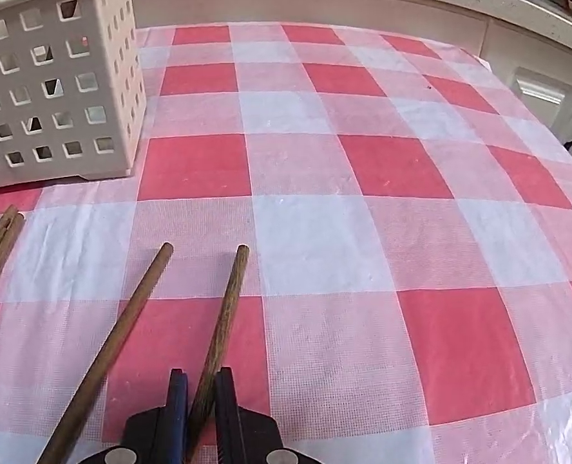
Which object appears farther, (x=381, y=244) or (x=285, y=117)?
(x=285, y=117)

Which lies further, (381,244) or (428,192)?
(428,192)

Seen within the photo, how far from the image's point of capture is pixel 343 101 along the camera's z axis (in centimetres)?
27.4

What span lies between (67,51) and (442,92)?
11.42 inches

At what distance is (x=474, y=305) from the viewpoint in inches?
6.36

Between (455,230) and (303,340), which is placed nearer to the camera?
(303,340)

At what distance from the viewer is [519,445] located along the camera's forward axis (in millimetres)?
119

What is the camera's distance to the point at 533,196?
0.227 m

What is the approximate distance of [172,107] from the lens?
25.2 centimetres

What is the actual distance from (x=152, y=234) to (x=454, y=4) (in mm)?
448

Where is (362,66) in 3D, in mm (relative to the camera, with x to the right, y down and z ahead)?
(73, -147, 329)

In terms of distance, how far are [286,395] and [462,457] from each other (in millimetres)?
70

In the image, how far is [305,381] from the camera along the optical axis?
0.131 meters

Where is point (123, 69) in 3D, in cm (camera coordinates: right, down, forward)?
(-7.5, -8.3, 17.4)

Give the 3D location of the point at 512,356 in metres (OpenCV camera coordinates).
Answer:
(0.100, 0.048, 0.146)

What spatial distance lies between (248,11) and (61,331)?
15.32 inches

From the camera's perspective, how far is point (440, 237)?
0.187m

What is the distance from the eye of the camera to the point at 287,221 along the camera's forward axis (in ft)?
0.601

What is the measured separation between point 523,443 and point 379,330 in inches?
3.06

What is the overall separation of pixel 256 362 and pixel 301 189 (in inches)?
3.76

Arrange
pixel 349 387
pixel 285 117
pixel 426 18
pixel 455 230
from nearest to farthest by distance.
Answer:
pixel 349 387 → pixel 455 230 → pixel 285 117 → pixel 426 18

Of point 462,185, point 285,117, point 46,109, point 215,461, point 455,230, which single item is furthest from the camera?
point 285,117

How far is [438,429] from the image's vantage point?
0.401 ft
